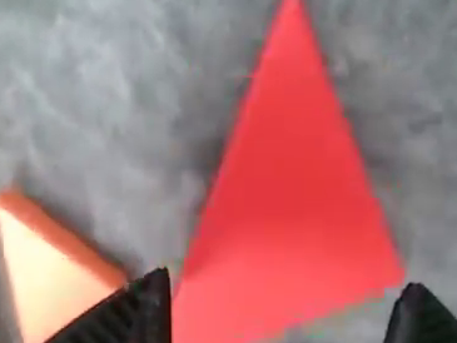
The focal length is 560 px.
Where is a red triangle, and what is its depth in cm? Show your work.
Position in the image: (292, 199)
Edge pixels: (211, 184), (399, 257)
Size in the image = √((399 - 211)² + (257 - 184)²) = 202 px
True size ≈ 4.8 cm
Distance from the camera = focal length × true size / size in the image = 560 × 4.8 / 202 = 13.3 cm
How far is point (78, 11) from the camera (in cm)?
12.0
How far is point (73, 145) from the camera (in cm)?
13.1
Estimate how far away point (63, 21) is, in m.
0.121
